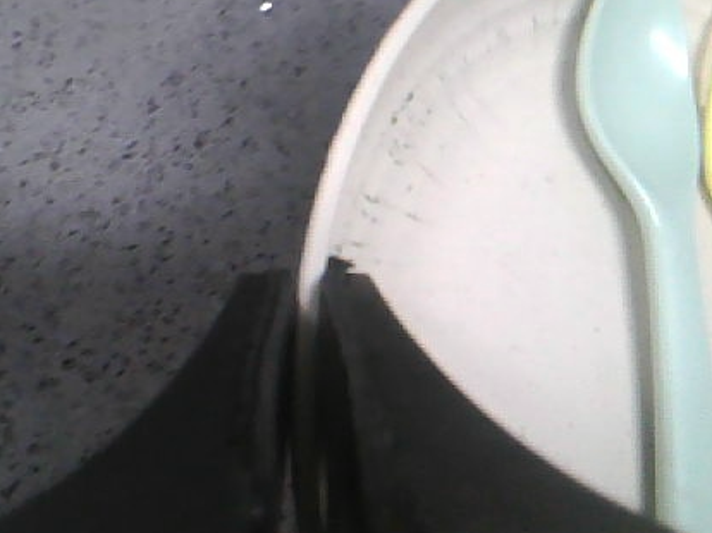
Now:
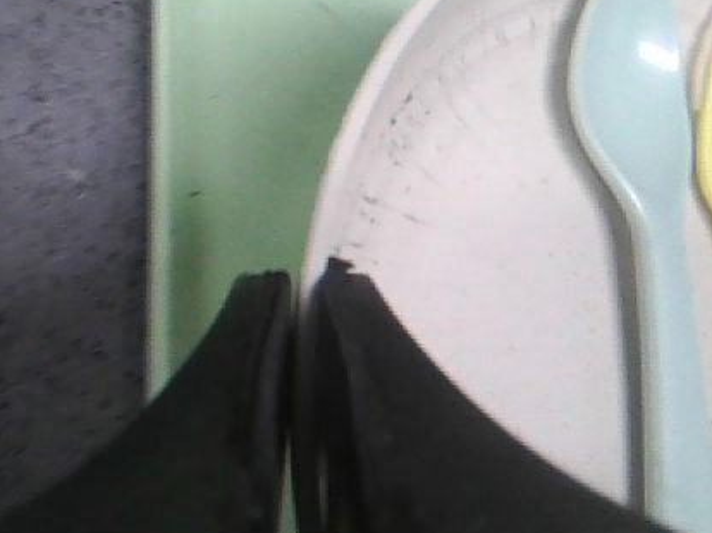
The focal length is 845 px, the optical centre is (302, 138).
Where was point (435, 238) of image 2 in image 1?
moved
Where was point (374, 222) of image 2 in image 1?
moved
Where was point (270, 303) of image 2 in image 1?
on the gripper
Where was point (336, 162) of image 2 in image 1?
moved
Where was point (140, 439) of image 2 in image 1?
on the gripper
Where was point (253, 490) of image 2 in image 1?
on the gripper
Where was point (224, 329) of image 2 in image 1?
on the gripper
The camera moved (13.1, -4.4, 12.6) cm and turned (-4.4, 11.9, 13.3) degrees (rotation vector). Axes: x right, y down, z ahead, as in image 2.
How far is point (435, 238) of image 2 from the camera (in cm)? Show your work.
Same point in image 1: it moved, so can't triangulate
Depth ≈ 15.5 cm
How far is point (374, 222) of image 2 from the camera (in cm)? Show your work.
Same point in image 1: it moved, so can't triangulate
Depth ≈ 14.7 cm
